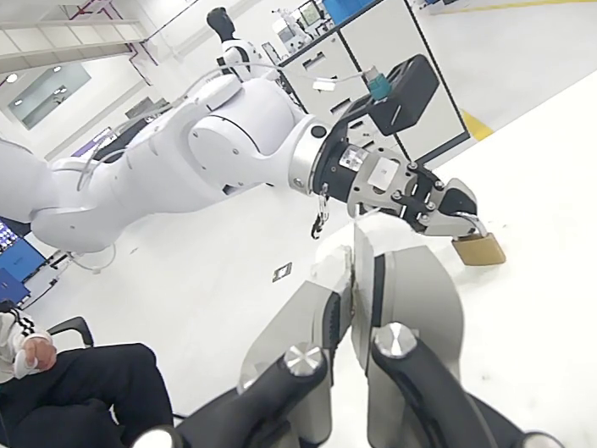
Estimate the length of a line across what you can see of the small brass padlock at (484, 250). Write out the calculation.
Physical size ≈ 4.0 cm
Opposite edges: (458, 254), (501, 249)
Size in the image = √((501 − 458)² + (254 − 249)²) = 43 px
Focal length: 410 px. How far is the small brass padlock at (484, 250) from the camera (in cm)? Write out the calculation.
Distance = focal length × physical size / size in the image = 410 × 4.0 / 43 = 38.1 cm
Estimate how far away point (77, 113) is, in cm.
513.7
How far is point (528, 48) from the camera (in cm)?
279.0
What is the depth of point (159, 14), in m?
5.443
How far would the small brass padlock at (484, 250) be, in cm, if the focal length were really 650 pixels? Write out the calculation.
Distance = focal length × physical size / size in the image = 650 × 4.0 / 43 = 60.5 cm
